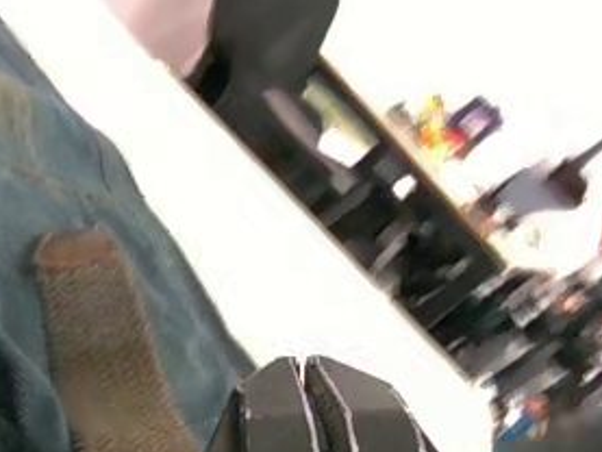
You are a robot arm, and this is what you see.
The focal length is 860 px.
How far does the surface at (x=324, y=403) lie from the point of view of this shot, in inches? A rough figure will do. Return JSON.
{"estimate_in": 3}
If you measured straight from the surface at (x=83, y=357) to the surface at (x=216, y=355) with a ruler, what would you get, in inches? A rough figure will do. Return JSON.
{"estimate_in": 5}
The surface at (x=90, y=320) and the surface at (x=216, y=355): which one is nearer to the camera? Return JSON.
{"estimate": "surface at (x=90, y=320)"}
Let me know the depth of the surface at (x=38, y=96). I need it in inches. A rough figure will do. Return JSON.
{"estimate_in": 16}
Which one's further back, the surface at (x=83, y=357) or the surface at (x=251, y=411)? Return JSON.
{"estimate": "surface at (x=83, y=357)"}
